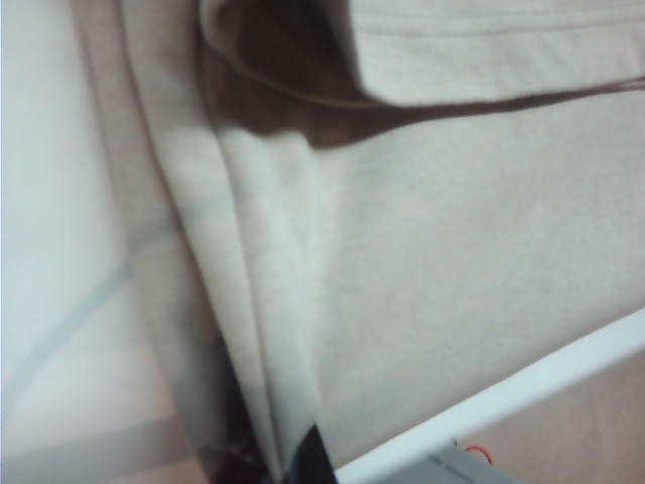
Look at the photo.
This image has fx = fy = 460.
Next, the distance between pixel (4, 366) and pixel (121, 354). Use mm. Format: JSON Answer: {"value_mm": 24}
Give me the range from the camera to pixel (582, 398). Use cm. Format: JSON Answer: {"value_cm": 109.6}
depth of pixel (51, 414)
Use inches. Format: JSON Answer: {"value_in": 4.2}
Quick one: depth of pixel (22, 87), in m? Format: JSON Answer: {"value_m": 0.101}
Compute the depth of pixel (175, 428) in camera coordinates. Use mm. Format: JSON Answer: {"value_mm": 118}
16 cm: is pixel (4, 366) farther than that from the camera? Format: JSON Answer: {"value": false}
